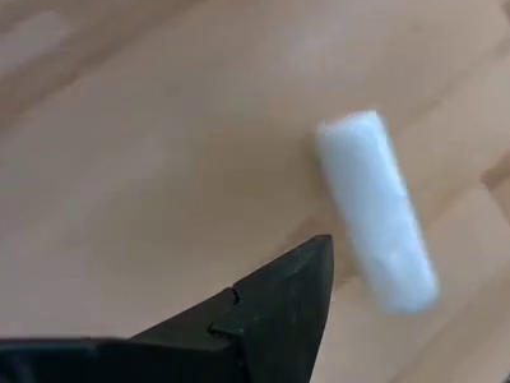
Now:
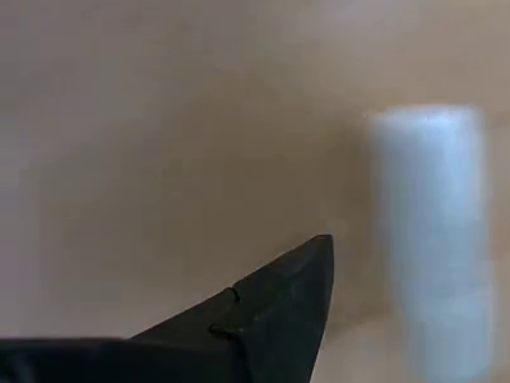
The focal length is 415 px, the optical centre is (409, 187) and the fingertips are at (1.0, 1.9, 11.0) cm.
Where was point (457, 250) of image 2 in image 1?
[402, 217]
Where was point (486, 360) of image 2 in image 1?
[435, 291]
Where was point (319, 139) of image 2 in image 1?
[284, 150]
